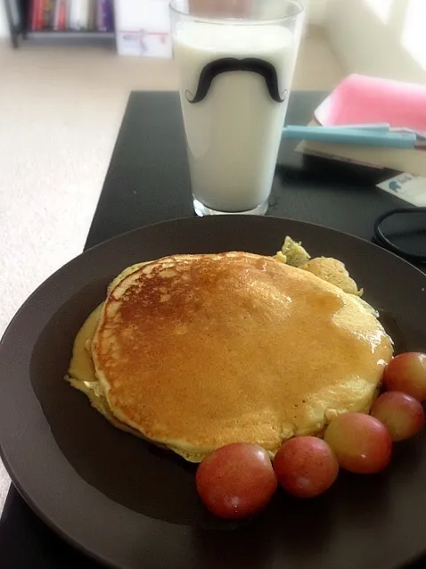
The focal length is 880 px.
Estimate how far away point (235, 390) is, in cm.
48.7
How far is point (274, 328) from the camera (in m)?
0.512
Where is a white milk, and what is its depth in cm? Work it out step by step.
Location: (233, 112)
Edge pixels: (233, 25), (233, 210)
Apparent size = 210 - 25 = 185 px
Physical size: about 13.0 cm
Depth = focal length * physical size / apparent size = 880 * 13.0 / 185 = 61.8 cm
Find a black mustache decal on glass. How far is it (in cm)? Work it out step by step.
Location: (237, 67)
Edge pixels: (186, 91), (276, 74)
Apparent size = sqrt((276 - 186)^2 + (91 - 74)^2) = 92 px
Physical size: about 6.2 cm
Depth = focal length * physical size / apparent size = 880 * 6.2 / 92 = 59.3 cm
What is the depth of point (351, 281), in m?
0.559
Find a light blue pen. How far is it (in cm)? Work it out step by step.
Location: (352, 136)
Edge pixels: (282, 130), (416, 139)
Apparent size = sqrt((416 - 282)^2 + (139 - 130)^2) = 134 px
Physical size: about 10.9 cm
Depth = focal length * physical size / apparent size = 880 * 10.9 / 134 = 71.6 cm
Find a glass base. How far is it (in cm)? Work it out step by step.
Location: (211, 211)
Edge pixels: (193, 208), (266, 210)
Apparent size = sqrt((266 - 193)^2 + (210 - 208)^2) = 73 px
Physical size: about 5.5 cm
Depth = focal length * physical size / apparent size = 880 * 5.5 / 73 = 66.3 cm
